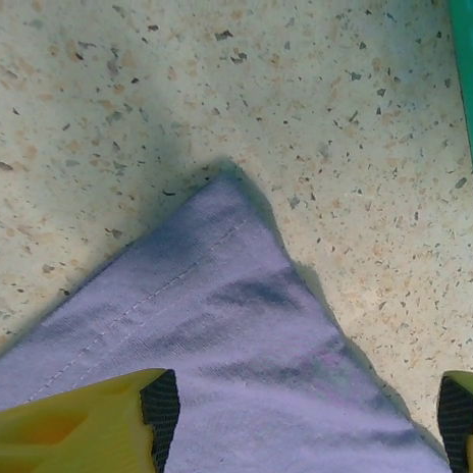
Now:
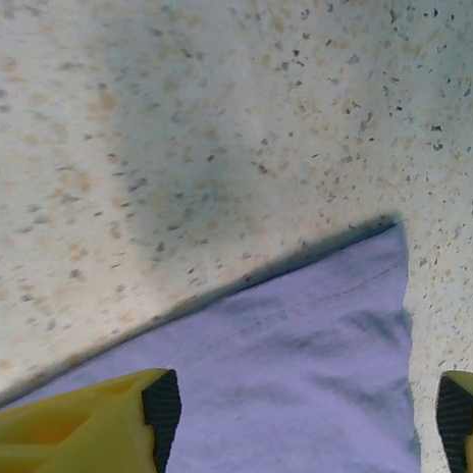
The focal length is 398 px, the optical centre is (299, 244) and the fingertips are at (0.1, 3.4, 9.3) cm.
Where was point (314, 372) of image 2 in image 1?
[206, 365]
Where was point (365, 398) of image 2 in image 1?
[288, 372]
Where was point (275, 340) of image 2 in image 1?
[135, 346]
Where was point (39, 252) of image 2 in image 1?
out of view
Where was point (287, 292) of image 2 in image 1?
[114, 293]
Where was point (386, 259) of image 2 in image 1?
[223, 218]
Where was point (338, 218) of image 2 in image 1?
[145, 190]
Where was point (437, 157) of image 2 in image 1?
[246, 71]
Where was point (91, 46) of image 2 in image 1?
out of view
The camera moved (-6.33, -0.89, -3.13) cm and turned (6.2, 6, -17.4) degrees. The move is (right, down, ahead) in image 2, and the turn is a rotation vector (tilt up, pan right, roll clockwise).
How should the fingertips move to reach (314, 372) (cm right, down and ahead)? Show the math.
Match in image 1: (206, 365)
Lens distortion: small
Without the rotation = (206, 365) rotated by (-6.2, -6, 17.4) degrees = (115, 376)
Shift in x = 115 - 314 = -199 px
Pixels from centre = 115 - 299 = -184 px
Depth = (focal length * move right - pixels from centre * move ahead) / shift = (398 * (-6.33) - (-184) * (-3.13)) / (-199) = (-2519.34 - 575.92) / (-199) = -3095.26 / (-199) = 15.6 cm
Right of the camera = (x - centre x) * depth / focal length = (314 - 299) * 15.6 / 398 = 0.6 cm
Down from the camera = (y - centre y) * depth / focal length = (372 - 244) * 15.6 / 398 = 5.0 cm
Offset = (right, down, depth) - fingertips = (0.6, 5.0, 15.6) - (0.1, 3.4, 9.3) = (0.5, 1.6, 6.3) cm
If I closed now, would that point be between the fingertips? no
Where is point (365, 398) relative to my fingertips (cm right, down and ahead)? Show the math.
Match in image 1: (288, 372)
Lens distortion: small
Without the rotation = (288, 372) rotated by (-6.2, -6, 17.4) degrees = (198, 407)
Shift in x = 198 - 365 = -167 px
Pixels from centre = 198 - 299 = -101 px
Depth = (focal length * move right - pixels from centre * move ahead) / shift = (398 * (-6.33) - (-101) * (-3.13)) / (-167) = (-2519.34 - 316.13) / (-167) = -2835.47 / (-167) = 17.0 cm
Right of the camera = (x - centre x) * depth / focal length = (365 - 299) * 17.0 / 398 = 2.8 cm
Down from the camera = (y - centre y) * depth / focal length = (398 - 244) * 17.0 / 398 = 6.6 cm
Offset = (right, down, depth) - fingertips = (2.8, 6.6, 17.0) - (0.1, 3.4, 9.3) = (2.7, 3.2, 7.7) cm
If I closed now, would that point be between the fingertips? no
